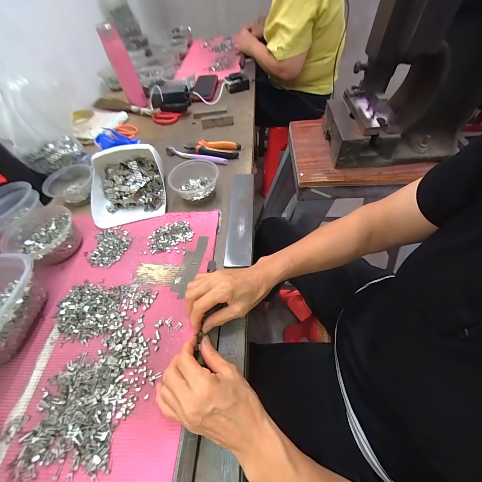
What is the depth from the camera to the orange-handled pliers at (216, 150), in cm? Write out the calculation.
Edge pixels: (183, 145), (238, 151)
Real size across the line of sight ~ 14.8 cm
Size in pixels = sqrt((238 - 183)**2 + (151 - 145)**2) = 55 px
Focal length ~ 220 px
Depth = focal length * real size / size in pixels = 220 * 14.8 / 55 = 59.2 cm
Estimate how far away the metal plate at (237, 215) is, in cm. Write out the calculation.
Edge pixels: (243, 174), (237, 267)
Real size across the line of sight ~ 19.5 cm
Size in pixels = sqrt((243 - 237)**2 + (267 - 174)**2) = 93 px
Depth = focal length * real size / size in pixels = 220 * 19.5 / 93 = 46.1 cm
